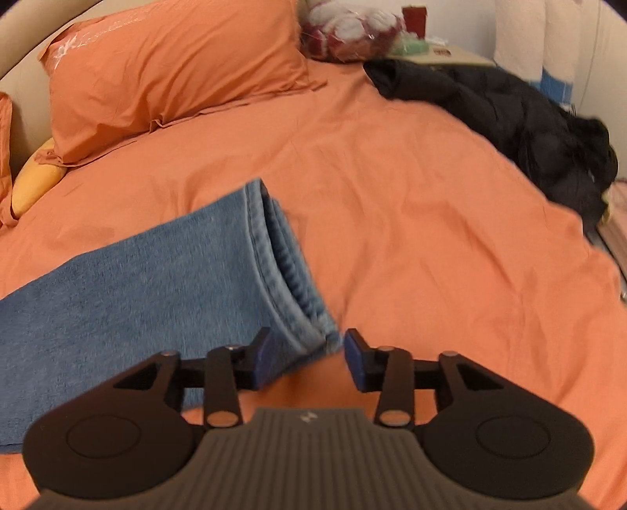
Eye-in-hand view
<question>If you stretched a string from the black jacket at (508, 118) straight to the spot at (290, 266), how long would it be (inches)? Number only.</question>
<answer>22</answer>
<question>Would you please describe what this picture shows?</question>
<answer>A black gripper is positioned over a bed with orange bedding, where a folded piece of blue denim clothing lies near a pillow and a dark puffy garment rests at the far edge.</answer>
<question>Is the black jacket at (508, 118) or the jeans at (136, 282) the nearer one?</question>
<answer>jeans</answer>
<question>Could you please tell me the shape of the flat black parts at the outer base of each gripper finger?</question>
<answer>They are rounded, with a circular outline on top.</answer>
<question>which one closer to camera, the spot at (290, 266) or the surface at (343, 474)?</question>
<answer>surface at (343, 474)</answer>
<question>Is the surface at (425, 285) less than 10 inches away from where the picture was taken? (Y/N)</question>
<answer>Y.</answer>
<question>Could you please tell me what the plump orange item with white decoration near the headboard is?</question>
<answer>It is a pillow in an orange pillowcase.</answer>
